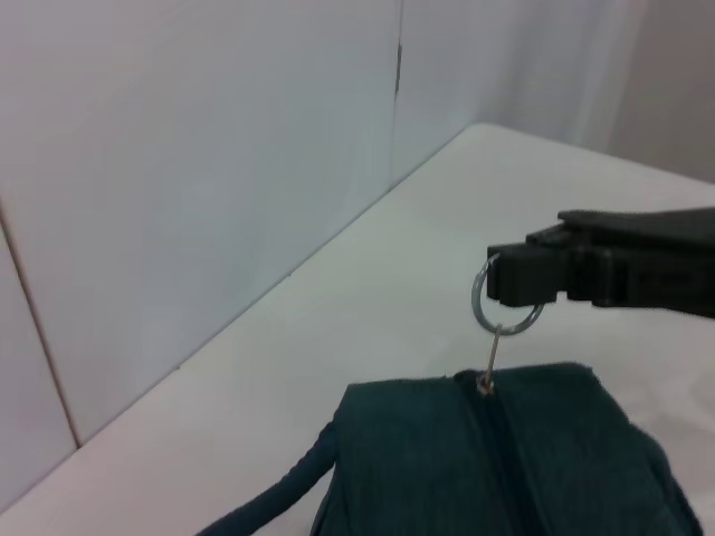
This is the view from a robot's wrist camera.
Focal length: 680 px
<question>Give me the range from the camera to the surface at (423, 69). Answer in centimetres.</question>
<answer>65.2 centimetres</answer>
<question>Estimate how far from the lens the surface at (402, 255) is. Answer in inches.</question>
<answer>24.1 inches</answer>
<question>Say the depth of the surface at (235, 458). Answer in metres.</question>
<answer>0.437 metres</answer>
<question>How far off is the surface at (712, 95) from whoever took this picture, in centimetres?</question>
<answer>153.8 centimetres</answer>
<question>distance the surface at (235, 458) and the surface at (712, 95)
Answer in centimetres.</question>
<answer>150.2 centimetres</answer>
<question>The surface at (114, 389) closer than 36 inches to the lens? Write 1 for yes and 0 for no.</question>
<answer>1</answer>
